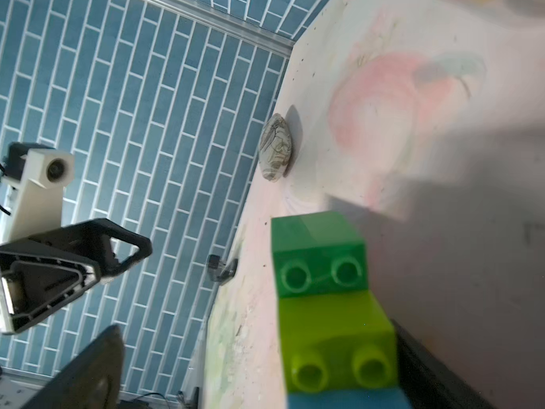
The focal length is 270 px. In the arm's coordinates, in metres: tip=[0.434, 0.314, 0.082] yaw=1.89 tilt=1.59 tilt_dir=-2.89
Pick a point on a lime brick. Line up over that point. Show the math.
Lime brick: pixel (361, 346)
Where the gripper would land: (423, 380)
Offset right in the picture ≈ 0.031 m (measured in the arm's xy plane; from this camera angle, the point appears left of the landing spot)
Offset up in the picture ≈ -0.022 m (measured in the arm's xy plane; from this camera angle, the point appears above the landing spot)
Picture right, in the arm's axes = (cos(yaw), sin(yaw)) = (cos(1.89), sin(1.89)) = (-0.314, 0.949)
Picture up, in the arm's axes = (-sin(yaw), cos(yaw)) = (-0.949, -0.314)
Move = offset right * picture right + offset up * picture up = 0.031 * (-0.314, 0.949) + (-0.022) * (-0.949, -0.314) = (0.011, 0.036) m
Target = tip + move = (0.434, 0.314) + (0.011, 0.036) = (0.445, 0.350) m
Length of the move = sqrt(0.011^2 + 0.036^2) = 0.038 m
Lined up before the move (within 0.02 m)? 0.038 >= 0.02, so no
